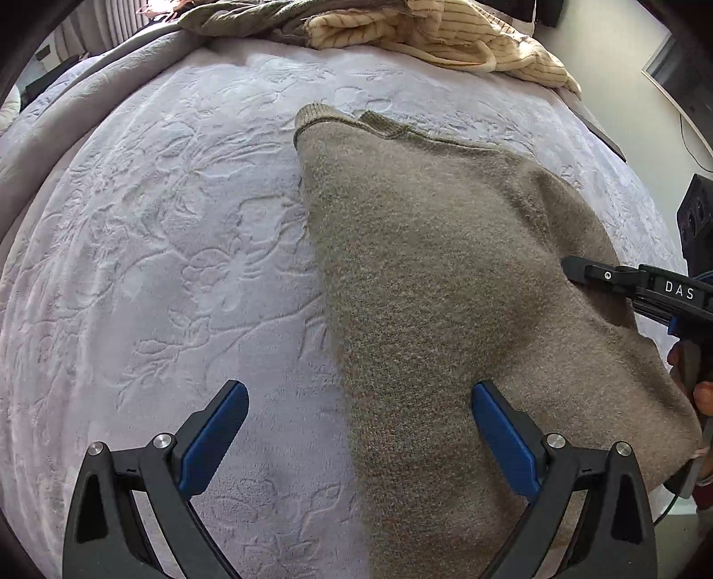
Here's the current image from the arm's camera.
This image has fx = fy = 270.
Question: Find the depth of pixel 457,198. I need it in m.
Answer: It's about 0.149 m away.

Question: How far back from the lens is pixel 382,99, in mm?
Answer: 217 mm.

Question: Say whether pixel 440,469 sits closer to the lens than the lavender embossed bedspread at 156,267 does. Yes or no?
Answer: yes

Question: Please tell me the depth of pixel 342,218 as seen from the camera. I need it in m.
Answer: I'd say 0.134 m.

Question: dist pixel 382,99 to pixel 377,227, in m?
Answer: I'd say 0.185 m.

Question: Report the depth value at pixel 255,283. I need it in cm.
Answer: 15.9 cm or so.

